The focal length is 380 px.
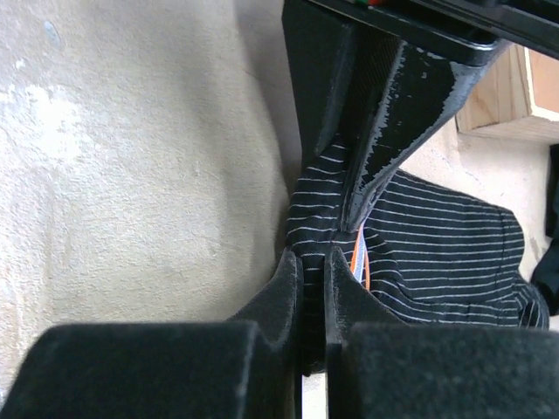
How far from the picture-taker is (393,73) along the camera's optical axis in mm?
98

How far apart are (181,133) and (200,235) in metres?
0.037

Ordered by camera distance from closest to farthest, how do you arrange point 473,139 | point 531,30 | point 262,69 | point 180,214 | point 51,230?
1. point 531,30
2. point 51,230
3. point 180,214
4. point 262,69
5. point 473,139

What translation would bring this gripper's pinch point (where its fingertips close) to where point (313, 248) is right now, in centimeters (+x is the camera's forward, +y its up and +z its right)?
(-1.0, 0.3, -0.2)

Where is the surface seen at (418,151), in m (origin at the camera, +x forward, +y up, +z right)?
(0.225, 0.036, 0.086)

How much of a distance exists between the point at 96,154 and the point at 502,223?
0.243 meters

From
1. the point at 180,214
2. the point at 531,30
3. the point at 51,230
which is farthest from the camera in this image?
the point at 180,214

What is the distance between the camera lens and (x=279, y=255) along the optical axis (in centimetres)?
16.1

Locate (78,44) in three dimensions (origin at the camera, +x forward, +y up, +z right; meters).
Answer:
(0.126, 0.052, -0.062)

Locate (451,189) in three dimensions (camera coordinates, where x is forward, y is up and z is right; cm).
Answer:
(22.8, 1.2, 10.8)

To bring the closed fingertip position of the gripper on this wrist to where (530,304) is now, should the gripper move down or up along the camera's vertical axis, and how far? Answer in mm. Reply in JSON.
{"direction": "down", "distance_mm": 52}

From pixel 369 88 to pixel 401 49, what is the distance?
0.029 metres

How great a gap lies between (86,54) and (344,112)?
0.280ft

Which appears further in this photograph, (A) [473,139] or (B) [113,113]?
(A) [473,139]

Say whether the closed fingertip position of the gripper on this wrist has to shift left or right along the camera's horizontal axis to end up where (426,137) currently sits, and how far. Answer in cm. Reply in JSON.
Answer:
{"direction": "right", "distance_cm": 2.8}

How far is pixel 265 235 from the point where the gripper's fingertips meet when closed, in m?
0.023

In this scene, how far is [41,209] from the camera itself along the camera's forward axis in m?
0.116

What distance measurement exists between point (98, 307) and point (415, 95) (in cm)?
11.2

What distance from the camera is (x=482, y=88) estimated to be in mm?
237

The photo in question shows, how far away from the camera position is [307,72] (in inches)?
4.64

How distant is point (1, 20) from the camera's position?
0.380 ft

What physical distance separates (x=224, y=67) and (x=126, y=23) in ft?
0.119

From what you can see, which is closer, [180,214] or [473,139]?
[180,214]

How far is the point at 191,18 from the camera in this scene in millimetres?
148

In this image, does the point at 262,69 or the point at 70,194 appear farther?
the point at 262,69

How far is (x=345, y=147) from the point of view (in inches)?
5.58

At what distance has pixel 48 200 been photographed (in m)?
0.117
